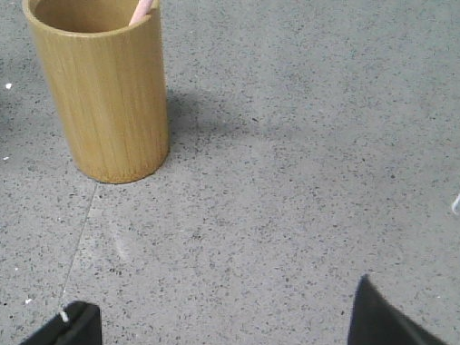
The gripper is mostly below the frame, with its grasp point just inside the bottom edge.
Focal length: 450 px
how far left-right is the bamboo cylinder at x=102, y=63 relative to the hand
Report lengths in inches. Left: 2.8 inches.
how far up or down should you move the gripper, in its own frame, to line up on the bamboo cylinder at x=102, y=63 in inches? Up: 2.3 inches.
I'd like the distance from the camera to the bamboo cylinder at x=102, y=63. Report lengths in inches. 10.5 inches.
